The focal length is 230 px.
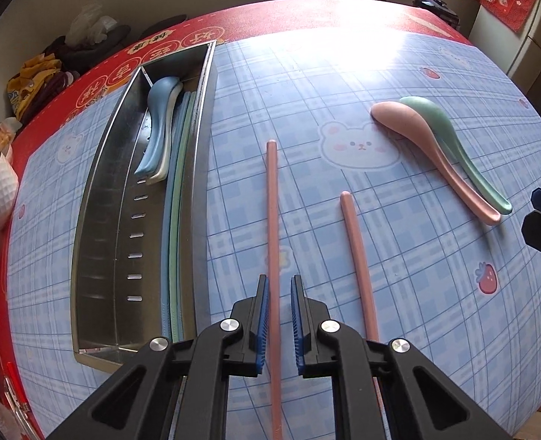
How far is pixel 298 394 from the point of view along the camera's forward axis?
0.11 m

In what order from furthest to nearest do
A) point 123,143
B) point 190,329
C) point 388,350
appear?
point 123,143, point 190,329, point 388,350

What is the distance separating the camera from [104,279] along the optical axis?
0.14 m

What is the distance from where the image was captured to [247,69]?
0.22 m

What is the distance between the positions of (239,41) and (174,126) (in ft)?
0.57

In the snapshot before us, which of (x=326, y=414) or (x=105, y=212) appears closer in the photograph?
(x=326, y=414)

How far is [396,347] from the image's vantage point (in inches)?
2.39

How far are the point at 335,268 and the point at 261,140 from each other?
110 mm

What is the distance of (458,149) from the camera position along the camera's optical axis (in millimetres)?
146

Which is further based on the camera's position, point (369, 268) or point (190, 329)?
point (369, 268)

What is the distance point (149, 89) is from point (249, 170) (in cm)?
17.8

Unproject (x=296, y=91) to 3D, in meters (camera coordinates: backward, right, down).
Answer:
(-0.194, 0.024, -0.121)

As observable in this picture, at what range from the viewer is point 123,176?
173mm

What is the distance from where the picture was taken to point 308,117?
0.588 ft

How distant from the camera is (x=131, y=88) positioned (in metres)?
0.18

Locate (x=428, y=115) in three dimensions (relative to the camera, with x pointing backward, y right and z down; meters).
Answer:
(-0.154, 0.138, -0.093)

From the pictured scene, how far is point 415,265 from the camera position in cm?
12.9

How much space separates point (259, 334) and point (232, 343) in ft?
0.04

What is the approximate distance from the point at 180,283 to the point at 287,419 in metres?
0.11

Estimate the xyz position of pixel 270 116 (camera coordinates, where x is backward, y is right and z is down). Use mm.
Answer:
(-183, 0, -87)

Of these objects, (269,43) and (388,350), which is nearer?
(388,350)

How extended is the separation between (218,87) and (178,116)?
54 millimetres

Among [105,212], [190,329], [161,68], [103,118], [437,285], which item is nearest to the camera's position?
[190,329]
